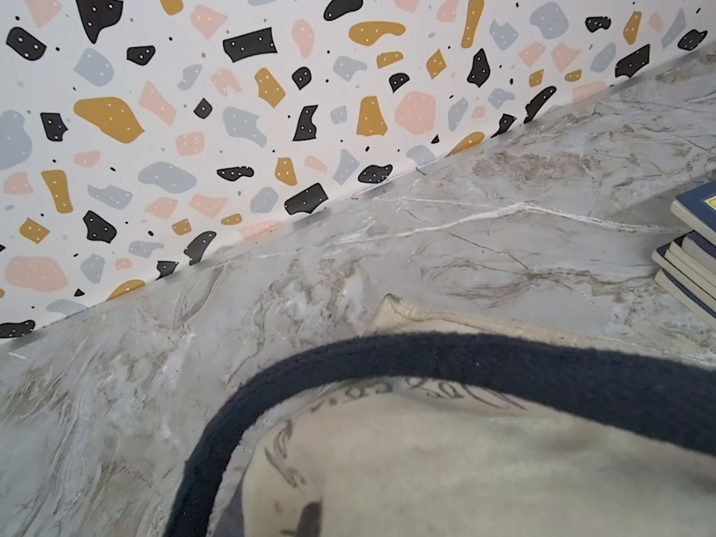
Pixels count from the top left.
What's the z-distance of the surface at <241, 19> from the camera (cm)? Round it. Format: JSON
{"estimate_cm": 45}
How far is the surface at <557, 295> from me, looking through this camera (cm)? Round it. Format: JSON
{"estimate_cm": 44}
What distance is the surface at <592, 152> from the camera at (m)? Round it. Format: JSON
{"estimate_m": 0.56}
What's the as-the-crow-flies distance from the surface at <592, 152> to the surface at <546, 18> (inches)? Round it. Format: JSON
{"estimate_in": 7}
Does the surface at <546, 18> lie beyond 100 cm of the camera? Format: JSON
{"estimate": false}
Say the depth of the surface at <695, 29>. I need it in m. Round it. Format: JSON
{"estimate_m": 0.67}
